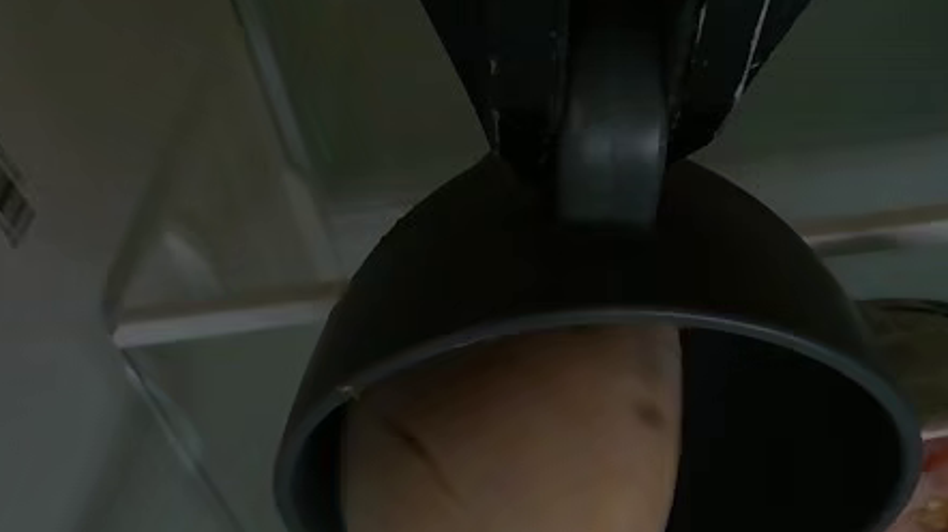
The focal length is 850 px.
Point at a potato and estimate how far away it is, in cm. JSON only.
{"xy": [511, 468], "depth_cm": 10.1}
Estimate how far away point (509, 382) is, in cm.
10.2
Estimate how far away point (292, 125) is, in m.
0.436
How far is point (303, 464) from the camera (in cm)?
11.2
